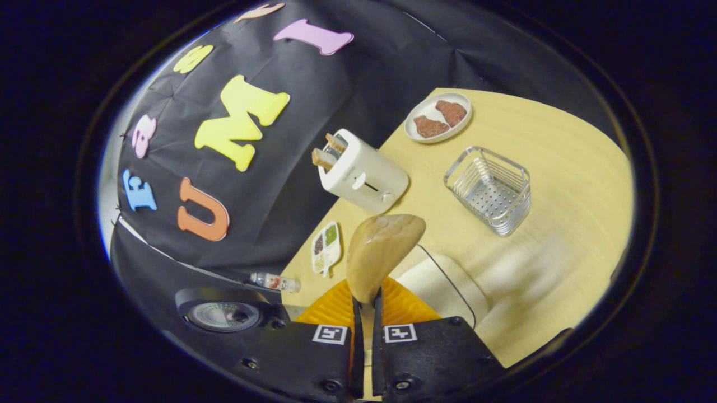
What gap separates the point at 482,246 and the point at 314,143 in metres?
0.623

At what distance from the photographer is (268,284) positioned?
1.670ft

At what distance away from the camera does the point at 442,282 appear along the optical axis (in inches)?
9.48

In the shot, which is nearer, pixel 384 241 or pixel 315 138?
pixel 384 241

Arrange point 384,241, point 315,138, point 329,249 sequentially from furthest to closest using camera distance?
point 315,138 → point 329,249 → point 384,241

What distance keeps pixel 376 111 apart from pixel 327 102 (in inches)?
7.41

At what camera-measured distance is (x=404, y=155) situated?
0.471 m

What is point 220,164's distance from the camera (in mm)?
540

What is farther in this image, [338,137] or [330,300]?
[338,137]

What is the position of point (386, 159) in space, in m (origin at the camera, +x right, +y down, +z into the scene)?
(0.052, -0.109, 0.354)

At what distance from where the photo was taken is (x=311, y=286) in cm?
54.3

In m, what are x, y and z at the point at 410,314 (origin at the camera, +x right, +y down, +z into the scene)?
(0.029, 0.072, 0.083)

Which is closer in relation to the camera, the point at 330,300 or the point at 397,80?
the point at 330,300

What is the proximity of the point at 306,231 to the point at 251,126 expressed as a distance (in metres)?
0.568

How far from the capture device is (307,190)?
2.302 ft

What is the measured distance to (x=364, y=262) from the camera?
0.296ft

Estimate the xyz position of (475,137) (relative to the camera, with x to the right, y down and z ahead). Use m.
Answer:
(0.253, -0.170, 0.308)

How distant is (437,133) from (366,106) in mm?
339

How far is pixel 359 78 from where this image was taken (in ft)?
1.655

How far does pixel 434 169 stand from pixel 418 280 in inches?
10.55

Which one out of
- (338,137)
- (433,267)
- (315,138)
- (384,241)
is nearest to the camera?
(384,241)

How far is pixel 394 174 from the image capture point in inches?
14.28

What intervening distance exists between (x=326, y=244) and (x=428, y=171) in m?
0.388
